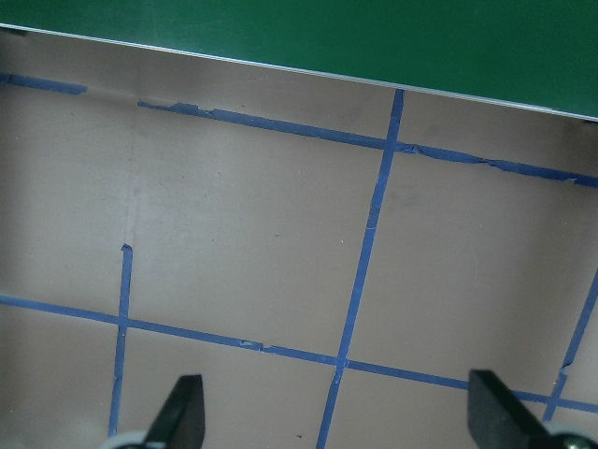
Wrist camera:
The camera's distance to the spot at pixel (20, 425) is greater than its distance to the spot at pixel (336, 142) by 9.8 centimeters.
Relative to the camera, the spot at pixel (221, 390) sits at a depth of 49.5 centimeters.
The actual distance between the spot at pixel (221, 390) and the spot at pixel (336, 142) is close to 30.5 centimeters.
The spot at pixel (377, 291) lies at roughly 45.7 centimeters from the camera.
